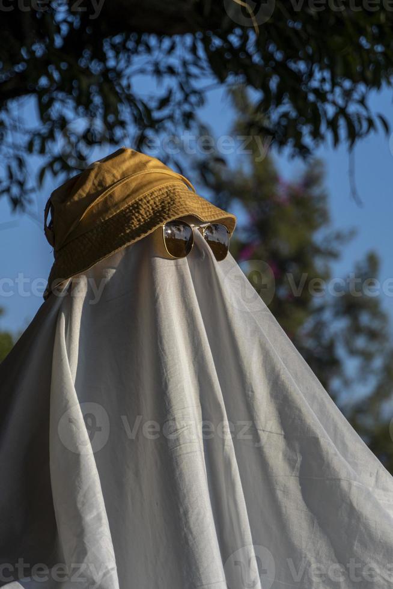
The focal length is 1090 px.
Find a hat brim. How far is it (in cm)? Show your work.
Position in the image: (132, 229)
Opposite edges: (53, 265), (204, 198)
Apparent span = √((204 − 53)² + (265 − 198)²) = 165 px
Physical span ≈ 23.5 cm
Distance from the camera = focal length × physical span ÷ apparent span = 1090 × 23.5 ÷ 165 = 155.2 cm
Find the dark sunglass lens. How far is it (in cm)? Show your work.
Position in the image: (178, 238)
Opposite edges: (173, 220), (182, 257)
Apparent span = √((182 − 173)² + (257 − 220)²) = 38 px
Physical span ≈ 5.4 cm
Distance from the camera = focal length × physical span ÷ apparent span = 1090 × 5.4 ÷ 38 = 154.9 cm
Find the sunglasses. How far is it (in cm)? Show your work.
Position in the image: (184, 240)
Opposite edges: (156, 238), (229, 239)
Apparent span = √((229 − 156)² + (239 − 238)²) = 73 px
Physical span ≈ 10.4 cm
Distance from the camera = focal length × physical span ÷ apparent span = 1090 × 10.4 ÷ 73 = 155.3 cm
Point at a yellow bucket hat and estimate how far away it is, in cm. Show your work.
Position in the image: (118, 210)
Opposite edges: (47, 237), (190, 183)
Apparent span = √((190 − 47)² + (237 − 183)²) = 153 px
Physical span ≈ 21.9 cm
Distance from the camera = focal length × physical span ÷ apparent span = 1090 × 21.9 ÷ 153 = 156.0 cm
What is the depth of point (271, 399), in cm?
156.0
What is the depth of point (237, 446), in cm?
153.5
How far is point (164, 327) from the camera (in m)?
1.497
